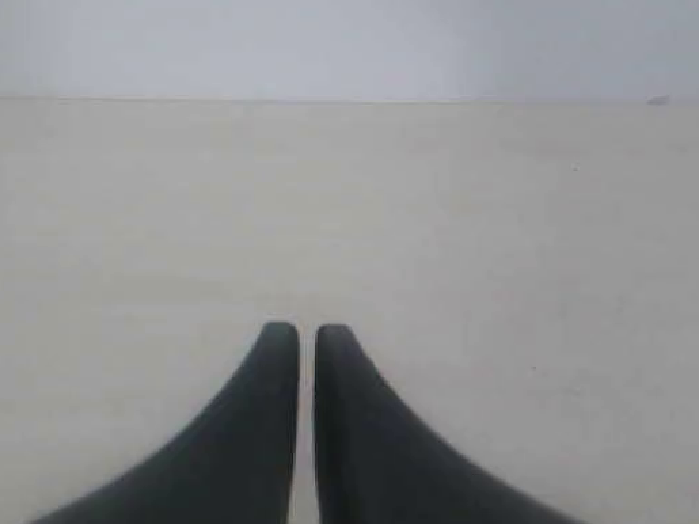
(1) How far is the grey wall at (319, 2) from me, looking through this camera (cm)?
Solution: Approximately 58.2 cm.
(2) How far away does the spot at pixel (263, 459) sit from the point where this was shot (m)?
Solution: Approximately 0.072 m.
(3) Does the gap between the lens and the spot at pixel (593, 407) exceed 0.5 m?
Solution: No.
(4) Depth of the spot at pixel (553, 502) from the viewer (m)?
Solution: Approximately 0.309 m.
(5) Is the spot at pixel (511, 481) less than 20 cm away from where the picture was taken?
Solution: No.
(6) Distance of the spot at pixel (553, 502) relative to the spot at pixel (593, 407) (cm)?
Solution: Approximately 6.5 cm.
